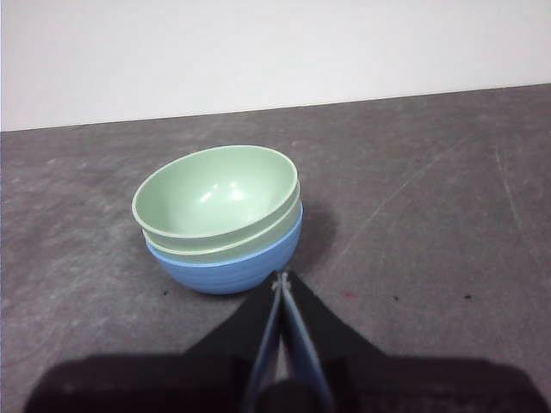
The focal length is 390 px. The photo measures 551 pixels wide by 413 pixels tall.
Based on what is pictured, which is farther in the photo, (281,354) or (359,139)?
(359,139)

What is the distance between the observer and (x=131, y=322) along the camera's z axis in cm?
31.9

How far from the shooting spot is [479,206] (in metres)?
0.397

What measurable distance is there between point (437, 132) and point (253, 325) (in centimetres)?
54.8

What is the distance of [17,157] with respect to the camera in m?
0.712

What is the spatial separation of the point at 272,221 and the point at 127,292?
0.528 ft

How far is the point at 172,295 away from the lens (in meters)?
0.342

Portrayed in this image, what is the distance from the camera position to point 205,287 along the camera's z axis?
0.999ft

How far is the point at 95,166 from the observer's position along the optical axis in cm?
62.7

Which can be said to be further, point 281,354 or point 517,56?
point 517,56

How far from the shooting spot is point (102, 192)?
53.9 cm

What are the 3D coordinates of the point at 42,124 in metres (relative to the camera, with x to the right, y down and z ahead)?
(-0.532, -0.180, 0.865)

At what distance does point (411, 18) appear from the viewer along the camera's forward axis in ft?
2.197

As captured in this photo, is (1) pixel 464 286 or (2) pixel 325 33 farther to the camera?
(2) pixel 325 33

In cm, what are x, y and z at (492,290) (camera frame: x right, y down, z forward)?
(16.2, 6.6, 30.0)

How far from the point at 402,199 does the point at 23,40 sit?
0.798 metres

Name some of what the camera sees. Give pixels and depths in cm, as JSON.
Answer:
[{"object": "blue bowl", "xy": [228, 269], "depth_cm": 28.8}]

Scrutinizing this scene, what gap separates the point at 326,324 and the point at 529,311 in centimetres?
25.5
